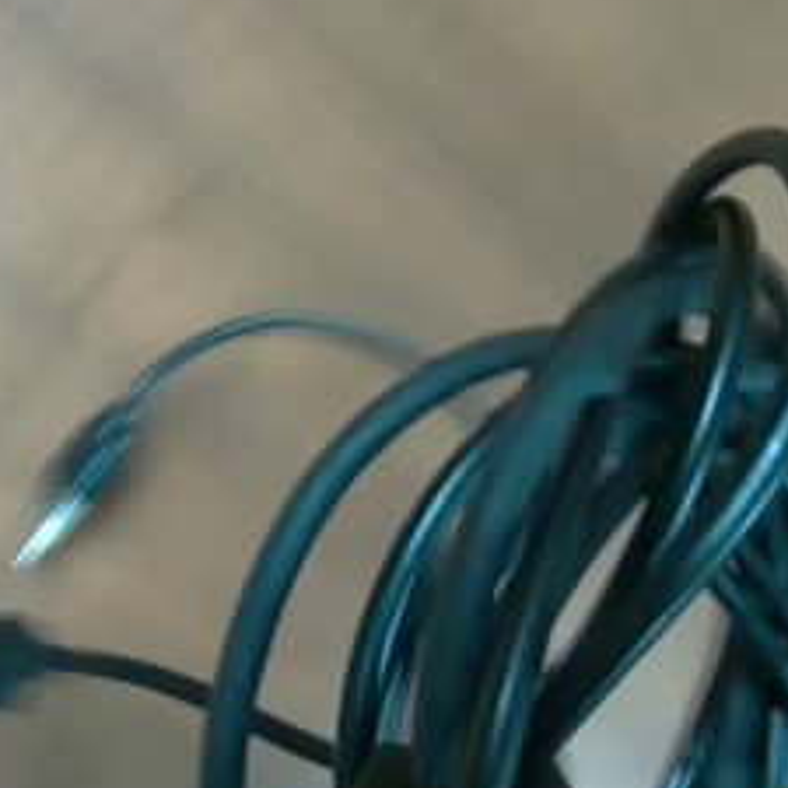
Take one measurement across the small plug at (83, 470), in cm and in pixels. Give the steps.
True size ≈ 4.1 cm
Edges: (14, 560), (134, 406)
Apparent size = √((134 - 14)² + (560 - 406)²) = 195 px
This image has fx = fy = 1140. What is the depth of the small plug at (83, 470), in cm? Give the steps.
Depth = focal length · true size / apparent size = 1140 · 4.1 / 195 = 24.0 cm
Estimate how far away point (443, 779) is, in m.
0.085
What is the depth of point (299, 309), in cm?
27.6
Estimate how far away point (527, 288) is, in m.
0.316
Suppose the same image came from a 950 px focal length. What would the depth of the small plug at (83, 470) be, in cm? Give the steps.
Depth = focal length · true size / apparent size = 950 · 4.1 / 195 = 20.0 cm
